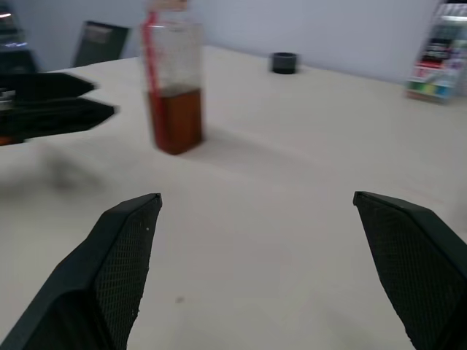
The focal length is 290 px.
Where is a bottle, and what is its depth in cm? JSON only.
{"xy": [172, 43], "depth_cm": 27.3}
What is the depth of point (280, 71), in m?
0.625
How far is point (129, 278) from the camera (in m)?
0.072
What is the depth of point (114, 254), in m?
0.064
